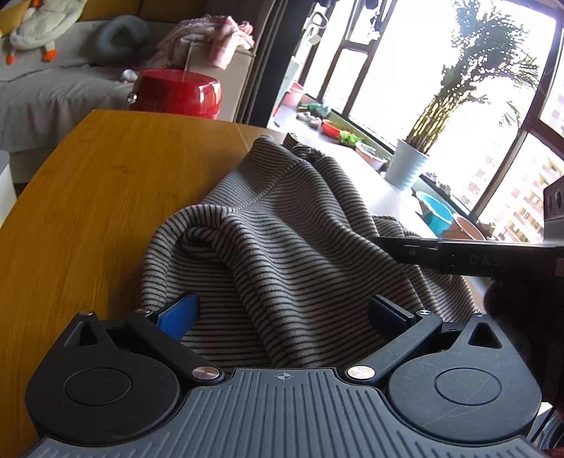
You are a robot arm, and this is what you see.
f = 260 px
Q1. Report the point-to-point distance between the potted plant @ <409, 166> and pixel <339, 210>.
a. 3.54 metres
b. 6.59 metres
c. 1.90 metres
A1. c.

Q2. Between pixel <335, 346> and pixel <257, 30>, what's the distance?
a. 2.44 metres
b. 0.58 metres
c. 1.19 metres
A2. c.

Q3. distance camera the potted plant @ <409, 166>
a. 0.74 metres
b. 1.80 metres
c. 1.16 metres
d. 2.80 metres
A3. b.

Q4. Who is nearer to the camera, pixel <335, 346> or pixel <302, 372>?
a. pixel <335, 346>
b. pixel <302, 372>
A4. b.

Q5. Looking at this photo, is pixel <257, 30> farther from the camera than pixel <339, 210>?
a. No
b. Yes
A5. b.

